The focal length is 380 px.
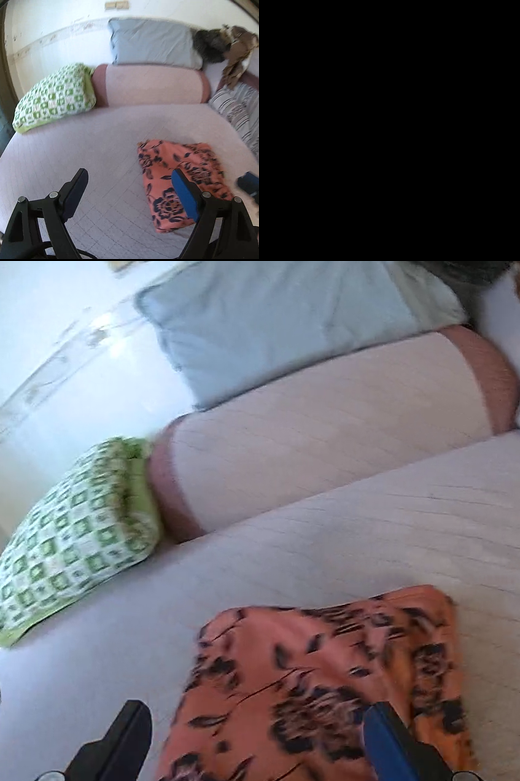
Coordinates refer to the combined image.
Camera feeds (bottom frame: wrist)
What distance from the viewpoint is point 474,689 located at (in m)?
0.249

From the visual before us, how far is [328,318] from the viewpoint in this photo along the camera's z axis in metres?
0.735

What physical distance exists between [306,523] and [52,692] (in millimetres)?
511

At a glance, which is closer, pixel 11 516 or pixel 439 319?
pixel 439 319

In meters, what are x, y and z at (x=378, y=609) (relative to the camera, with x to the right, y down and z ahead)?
(0.098, 0.070, 0.296)

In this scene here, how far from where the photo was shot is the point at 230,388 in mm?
833

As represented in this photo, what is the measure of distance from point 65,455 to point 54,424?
116mm

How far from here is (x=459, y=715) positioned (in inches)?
7.53

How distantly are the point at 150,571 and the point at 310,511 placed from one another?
1.103 ft

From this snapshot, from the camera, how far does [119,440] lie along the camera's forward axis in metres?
0.949

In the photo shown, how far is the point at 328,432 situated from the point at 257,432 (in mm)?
140

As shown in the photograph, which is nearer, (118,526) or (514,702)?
(514,702)

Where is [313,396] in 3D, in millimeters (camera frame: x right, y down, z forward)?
(105, -253, 728)

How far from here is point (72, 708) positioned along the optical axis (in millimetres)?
451

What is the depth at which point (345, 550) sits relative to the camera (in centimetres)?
50.5

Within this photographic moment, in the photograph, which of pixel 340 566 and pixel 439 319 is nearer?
pixel 340 566

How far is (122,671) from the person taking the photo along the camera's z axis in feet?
1.571
